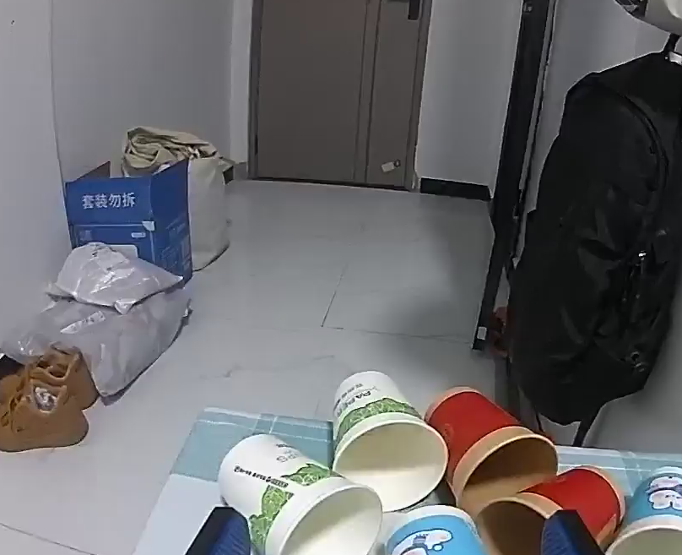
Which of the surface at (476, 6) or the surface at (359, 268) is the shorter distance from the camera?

surface at (359, 268)

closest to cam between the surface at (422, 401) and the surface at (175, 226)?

surface at (422, 401)

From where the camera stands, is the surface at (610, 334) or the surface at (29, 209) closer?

surface at (610, 334)

